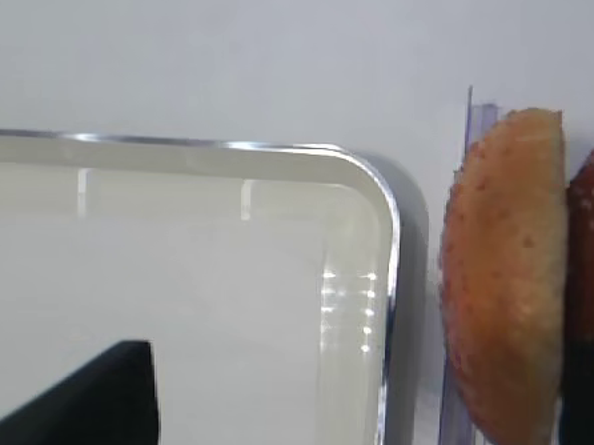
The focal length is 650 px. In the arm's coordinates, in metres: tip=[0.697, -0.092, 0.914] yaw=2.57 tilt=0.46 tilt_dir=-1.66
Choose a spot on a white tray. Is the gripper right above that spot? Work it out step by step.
White tray: at (377, 351)
Where the gripper would land: (429, 323)
Offset right in the image ≈ -0.020 m
Offset up in the image ≈ -0.010 m
Image right, in the arm's axes = (cos(yaw), sin(yaw)) = (cos(2.57), sin(2.57)) = (-0.841, 0.541)
Image up, in the arm's axes = (-sin(yaw), cos(yaw)) = (-0.541, -0.841)
Move = offset right * image right + offset up * image up = -0.020 * (-0.841, 0.541) + (-0.010) * (-0.541, -0.841) = (0.022, -0.002) m
Goal = tip + move = (0.697, -0.092) + (0.022, -0.002) = (0.719, -0.094) m
Distance to move = sqrt(0.022^2 + (-0.002)^2) = 0.022 m
Lined up (within 0.02 m)? 0.022 >= 0.02, so no
